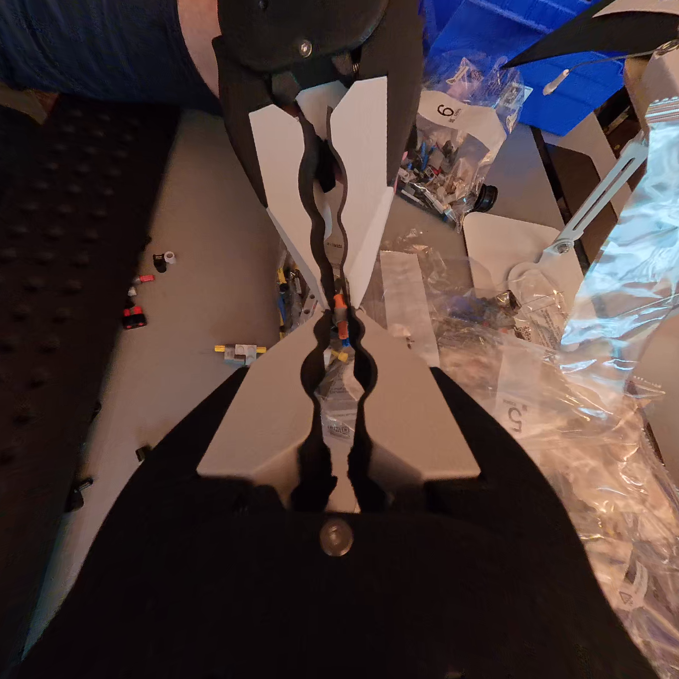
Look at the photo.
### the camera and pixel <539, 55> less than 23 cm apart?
nope

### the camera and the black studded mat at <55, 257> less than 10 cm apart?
nope

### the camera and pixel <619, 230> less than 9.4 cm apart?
nope

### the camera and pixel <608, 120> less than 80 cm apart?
nope

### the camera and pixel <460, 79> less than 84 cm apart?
yep

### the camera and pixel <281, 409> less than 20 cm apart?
yep

